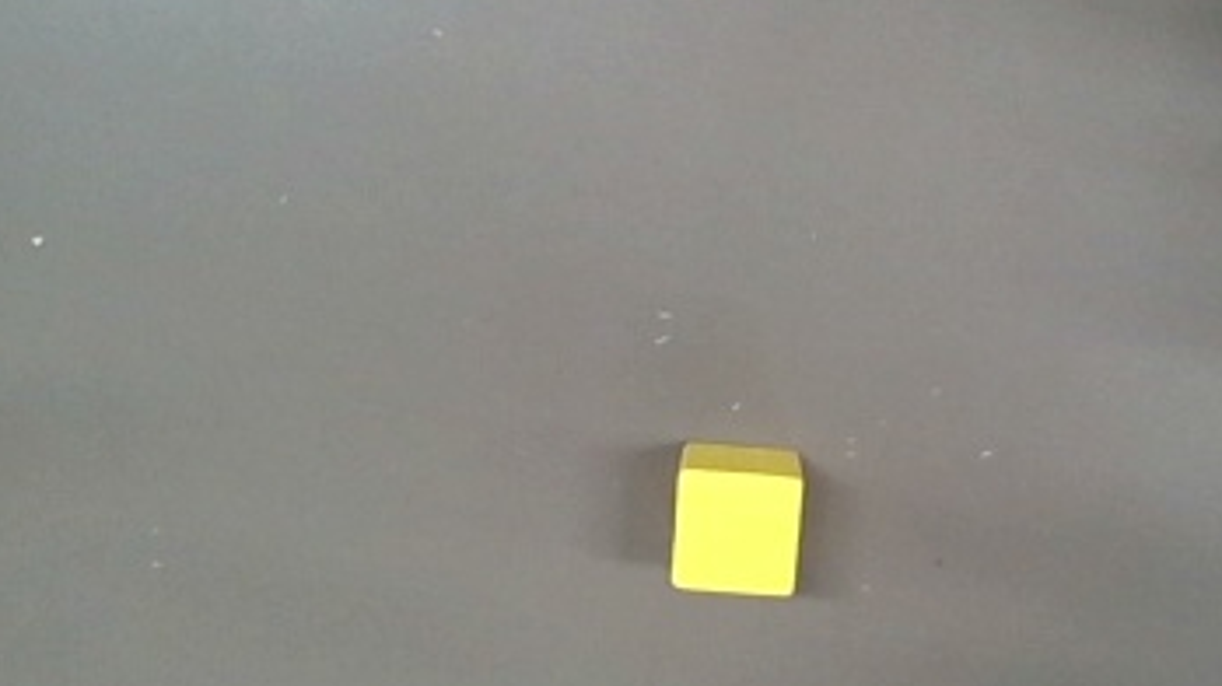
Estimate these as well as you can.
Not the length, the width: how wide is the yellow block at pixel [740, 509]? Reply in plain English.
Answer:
From the image, the width of the yellow block at pixel [740, 509] is estimated at 49 millimetres.
